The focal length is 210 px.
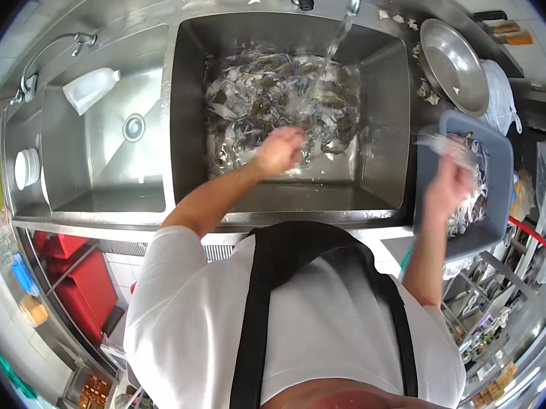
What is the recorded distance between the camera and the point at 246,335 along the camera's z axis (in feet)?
0.524

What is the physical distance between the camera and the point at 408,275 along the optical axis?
1.131 ft

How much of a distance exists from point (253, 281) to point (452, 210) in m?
0.332

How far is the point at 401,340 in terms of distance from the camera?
0.156 metres

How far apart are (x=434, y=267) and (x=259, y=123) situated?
2.201 ft

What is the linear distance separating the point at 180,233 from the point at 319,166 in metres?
0.610

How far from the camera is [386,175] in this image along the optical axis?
60.5 centimetres

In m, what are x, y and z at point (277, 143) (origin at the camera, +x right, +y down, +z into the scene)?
(0.010, -0.142, 0.475)

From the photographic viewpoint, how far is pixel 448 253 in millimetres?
486

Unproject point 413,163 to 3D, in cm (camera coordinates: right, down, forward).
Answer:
(37.6, -11.0, 46.6)

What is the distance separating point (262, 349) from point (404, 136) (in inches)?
23.42

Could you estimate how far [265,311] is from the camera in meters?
0.183

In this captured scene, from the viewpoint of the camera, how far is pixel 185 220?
0.368m

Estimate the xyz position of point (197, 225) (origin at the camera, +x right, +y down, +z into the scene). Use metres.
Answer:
(-0.147, 0.041, 0.393)

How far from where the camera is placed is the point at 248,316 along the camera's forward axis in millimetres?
177

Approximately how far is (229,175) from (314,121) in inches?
16.67

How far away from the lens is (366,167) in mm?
730

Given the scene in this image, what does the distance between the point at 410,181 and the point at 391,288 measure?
37.1 centimetres
